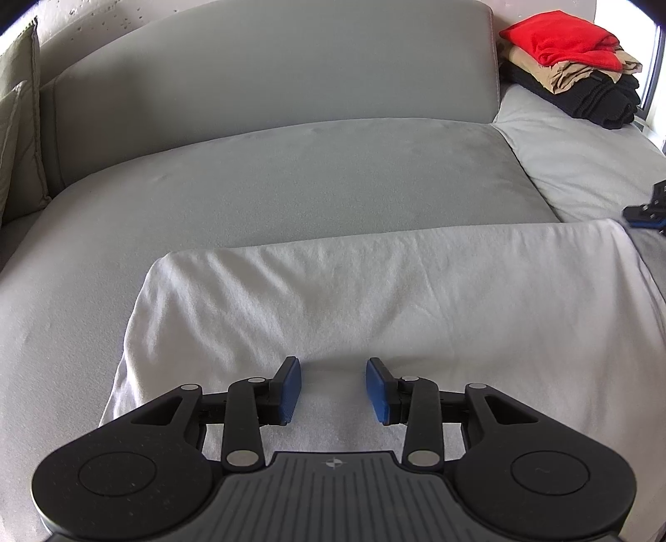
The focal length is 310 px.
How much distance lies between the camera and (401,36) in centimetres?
34.8

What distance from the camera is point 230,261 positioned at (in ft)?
0.697

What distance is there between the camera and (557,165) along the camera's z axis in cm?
30.3

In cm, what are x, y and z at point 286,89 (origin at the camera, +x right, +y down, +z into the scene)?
(-7.7, -30.7, 38.8)

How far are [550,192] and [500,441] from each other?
1.179ft

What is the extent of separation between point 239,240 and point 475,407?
213 mm

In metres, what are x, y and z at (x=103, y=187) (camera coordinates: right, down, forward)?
(-0.350, -0.161, 0.345)

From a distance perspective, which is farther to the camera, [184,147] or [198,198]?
[184,147]

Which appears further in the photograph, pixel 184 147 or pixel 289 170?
pixel 184 147

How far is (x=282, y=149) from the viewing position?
0.338m

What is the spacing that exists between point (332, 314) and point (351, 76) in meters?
0.393

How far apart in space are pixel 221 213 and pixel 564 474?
292 mm

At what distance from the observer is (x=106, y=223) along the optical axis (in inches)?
10.95

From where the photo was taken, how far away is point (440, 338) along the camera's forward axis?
169 millimetres

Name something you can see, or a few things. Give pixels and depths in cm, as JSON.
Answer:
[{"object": "adjoining cushion", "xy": [583, 167], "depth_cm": 27.5}, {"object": "white garment", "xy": [416, 300], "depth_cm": 18.9}, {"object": "sofa seat", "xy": [291, 179], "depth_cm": 29.2}]

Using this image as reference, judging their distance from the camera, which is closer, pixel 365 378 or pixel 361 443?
pixel 361 443

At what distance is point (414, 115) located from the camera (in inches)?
16.09

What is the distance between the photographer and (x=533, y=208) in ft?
0.869
